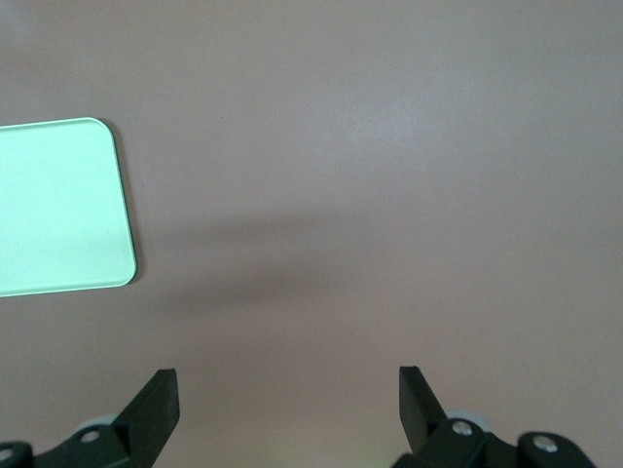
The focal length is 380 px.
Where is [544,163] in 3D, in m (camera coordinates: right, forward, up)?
(0.349, 0.564, 0.109)

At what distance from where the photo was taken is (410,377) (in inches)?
5.40

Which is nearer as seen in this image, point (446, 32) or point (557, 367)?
point (446, 32)

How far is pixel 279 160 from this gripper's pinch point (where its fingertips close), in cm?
45.0

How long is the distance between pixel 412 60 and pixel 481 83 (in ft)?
0.350

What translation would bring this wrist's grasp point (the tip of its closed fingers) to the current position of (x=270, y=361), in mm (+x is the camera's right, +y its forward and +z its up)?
(-63, 471, -152)

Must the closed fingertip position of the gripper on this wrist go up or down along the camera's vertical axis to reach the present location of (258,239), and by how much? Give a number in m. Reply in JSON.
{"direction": "up", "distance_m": 0.054}

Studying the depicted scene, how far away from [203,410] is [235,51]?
59.2 centimetres

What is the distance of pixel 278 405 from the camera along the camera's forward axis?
64.9cm

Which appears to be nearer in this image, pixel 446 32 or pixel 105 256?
pixel 446 32

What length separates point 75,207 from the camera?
593 millimetres

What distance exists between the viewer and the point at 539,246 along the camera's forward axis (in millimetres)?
587

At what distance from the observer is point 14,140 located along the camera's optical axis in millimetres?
576

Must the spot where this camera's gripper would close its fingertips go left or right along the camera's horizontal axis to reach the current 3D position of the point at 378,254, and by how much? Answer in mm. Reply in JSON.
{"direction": "right", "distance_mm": 112}

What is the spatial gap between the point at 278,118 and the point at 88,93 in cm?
29.3

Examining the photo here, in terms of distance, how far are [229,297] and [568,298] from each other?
548mm

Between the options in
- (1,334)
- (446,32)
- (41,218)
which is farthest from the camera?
(1,334)

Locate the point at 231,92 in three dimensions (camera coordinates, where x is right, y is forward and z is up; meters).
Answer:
(-0.123, 0.560, 0.214)

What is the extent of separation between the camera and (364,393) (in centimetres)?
64.0

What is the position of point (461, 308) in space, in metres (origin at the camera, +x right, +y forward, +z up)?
(0.240, 0.608, -0.118)

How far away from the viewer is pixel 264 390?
0.645 metres

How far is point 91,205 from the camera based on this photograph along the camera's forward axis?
0.592 metres

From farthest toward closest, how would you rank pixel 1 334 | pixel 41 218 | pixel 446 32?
pixel 1 334, pixel 41 218, pixel 446 32

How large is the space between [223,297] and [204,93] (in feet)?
1.051

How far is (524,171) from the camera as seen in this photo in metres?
0.567

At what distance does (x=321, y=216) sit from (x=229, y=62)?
26.6 cm

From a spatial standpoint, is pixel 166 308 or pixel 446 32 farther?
pixel 166 308
